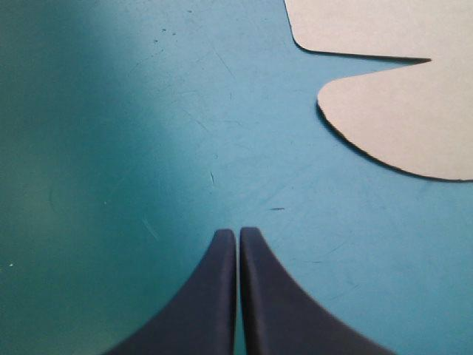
fingertip-to-box located at (398, 119) lateral offset:
right by 4.8 in
the box located at (398, 119) vertical alignment error from the gripper axis, hand camera:
up by 0.1 in
the box located at (398, 119) depth (from camera):
10.8 in
